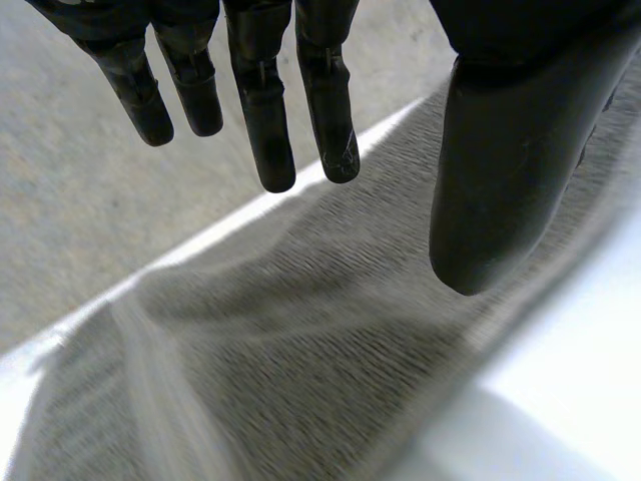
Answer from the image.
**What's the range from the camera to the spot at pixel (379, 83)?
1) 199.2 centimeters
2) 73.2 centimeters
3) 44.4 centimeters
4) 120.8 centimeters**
2

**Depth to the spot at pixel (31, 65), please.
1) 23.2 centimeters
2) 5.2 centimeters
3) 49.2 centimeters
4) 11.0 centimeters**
3

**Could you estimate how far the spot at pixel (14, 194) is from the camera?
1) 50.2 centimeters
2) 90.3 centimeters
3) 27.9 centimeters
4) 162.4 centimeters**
1

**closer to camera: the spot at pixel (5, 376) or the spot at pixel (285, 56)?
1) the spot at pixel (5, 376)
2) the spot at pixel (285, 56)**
1

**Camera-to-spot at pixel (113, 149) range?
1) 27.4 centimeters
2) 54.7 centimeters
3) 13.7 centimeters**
2

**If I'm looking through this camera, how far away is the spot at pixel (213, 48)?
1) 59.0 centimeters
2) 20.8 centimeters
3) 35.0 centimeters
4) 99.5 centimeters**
1

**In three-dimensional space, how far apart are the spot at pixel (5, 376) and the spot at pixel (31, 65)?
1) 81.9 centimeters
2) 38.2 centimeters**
2

